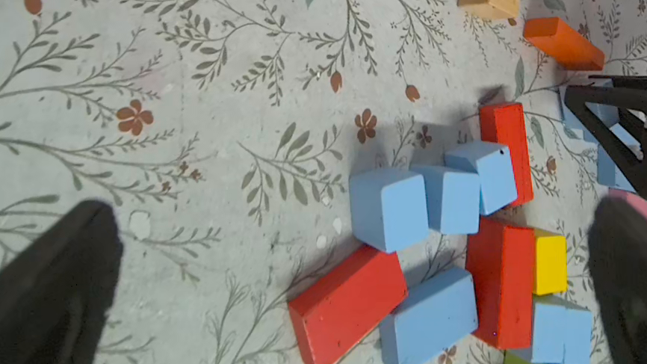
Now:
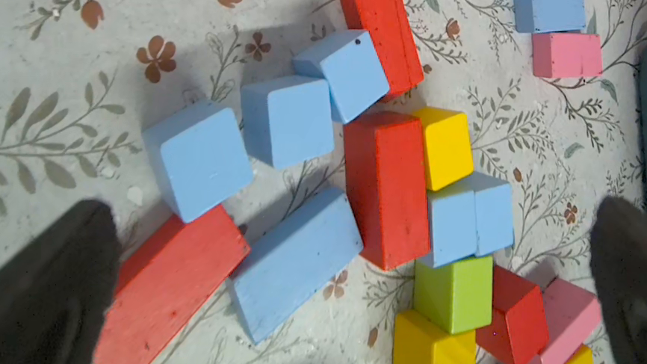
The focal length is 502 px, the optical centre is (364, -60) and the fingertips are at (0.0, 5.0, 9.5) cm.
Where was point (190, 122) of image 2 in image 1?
[392, 178]
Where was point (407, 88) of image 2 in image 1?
[519, 204]
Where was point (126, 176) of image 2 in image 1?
[335, 207]
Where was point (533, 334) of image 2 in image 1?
out of view
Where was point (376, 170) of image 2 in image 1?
[500, 262]
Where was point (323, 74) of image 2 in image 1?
[476, 170]
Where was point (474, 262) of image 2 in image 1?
out of view
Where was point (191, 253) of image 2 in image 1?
[373, 281]
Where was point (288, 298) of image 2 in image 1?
[420, 351]
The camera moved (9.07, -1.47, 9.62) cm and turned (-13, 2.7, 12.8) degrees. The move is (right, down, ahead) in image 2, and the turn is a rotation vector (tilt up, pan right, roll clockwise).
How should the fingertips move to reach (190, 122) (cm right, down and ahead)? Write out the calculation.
In image 1: (392, 178)
Lens distortion: small
Without the rotation = (392, 178) rotated by (13, -2.7, -12.8) degrees = (403, 42)
Disparity in x = 403 - 190 = 213 px
Pixels from centre = 403 - 364 = 39 px
Depth = (focal length · move right - pixels from centre · move ahead) / disparity = (502 · 9.07 - 39 · 9.62) / 213 = (4553.14 - 375.18) / 213 = 4177.96 / 213 = 19.6 cm
Right of the camera ≈ -6.8 cm
Down from the camera ≈ 6.6 cm
From the fingertips = (right, down, depth) - fingertips = (-6.8, 6.6, 19.6) - (0.0, 5.0, 9.5) = (-6.8, 1.6, 10.1) cm
Between the fingers? no
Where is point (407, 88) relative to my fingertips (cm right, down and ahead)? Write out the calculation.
In image 1: (519, 204)
Lens distortion: small
Without the rotation = (519, 204) rotated by (13, -2.7, -12.8) degrees = (520, 37)
Disparity in x = 520 - 407 = 113 px
Pixels from centre = 520 - 364 = 156 px
Depth = (focal length · move right - pixels from centre · move ahead) / disparity = (502 · 9.07 - 156 · 9.62) / 113 = (4553.14 - 1500.72) / 113 = 3052.42 / 113 = 27.0 cm
Right of the camera ≈ 2.3 cm
Down from the camera ≈ 7.5 cm
From the fingertips = (right, down, depth) - fingertips = (2.3, 7.5, 27.0) - (0.0, 5.0, 9.5) = (2.3, 2.5, 17.5) cm
Between the fingers? no
